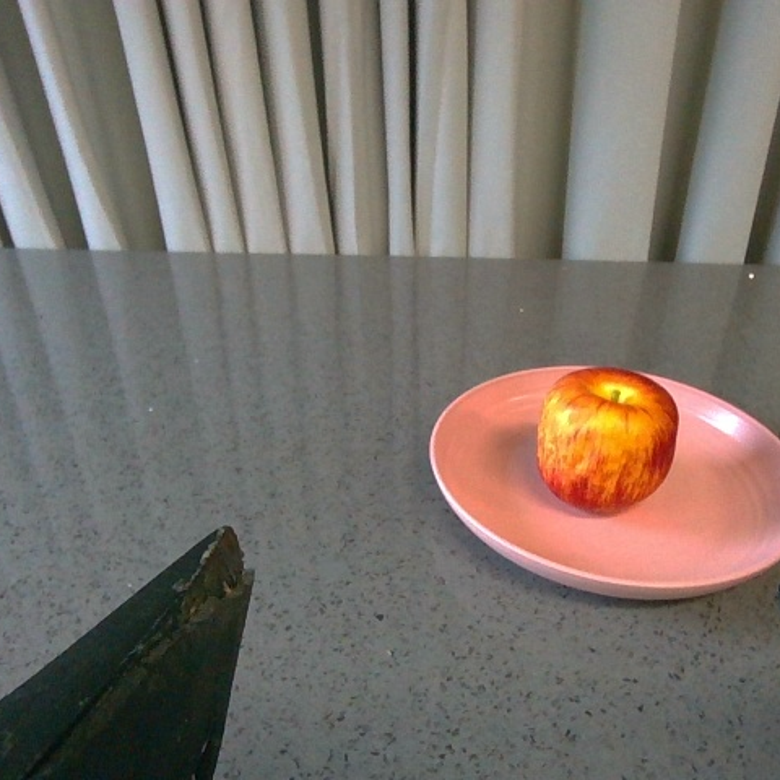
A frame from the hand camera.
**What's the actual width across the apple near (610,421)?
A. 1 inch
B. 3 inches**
B. 3 inches

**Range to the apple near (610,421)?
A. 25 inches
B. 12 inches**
B. 12 inches

